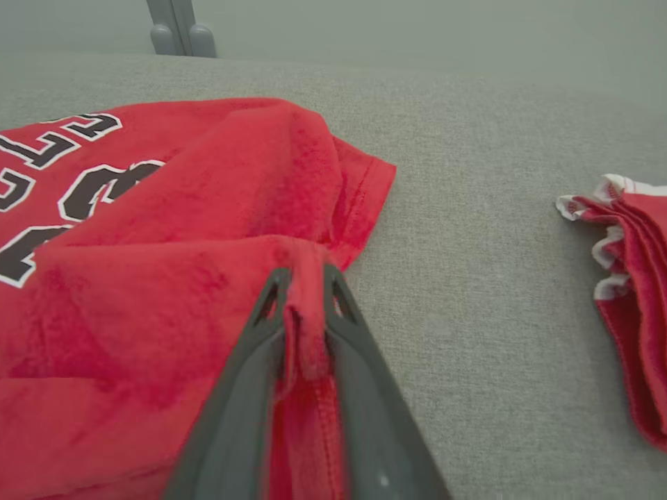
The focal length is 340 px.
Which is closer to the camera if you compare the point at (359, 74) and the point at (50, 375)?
point at (50, 375)
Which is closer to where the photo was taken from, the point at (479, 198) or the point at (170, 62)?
point at (479, 198)
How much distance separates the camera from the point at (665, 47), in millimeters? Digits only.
599
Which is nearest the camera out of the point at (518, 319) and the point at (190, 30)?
point at (518, 319)
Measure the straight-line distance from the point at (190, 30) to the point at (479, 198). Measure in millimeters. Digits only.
578
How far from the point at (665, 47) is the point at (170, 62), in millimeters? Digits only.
783
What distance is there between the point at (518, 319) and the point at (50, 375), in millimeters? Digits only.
228
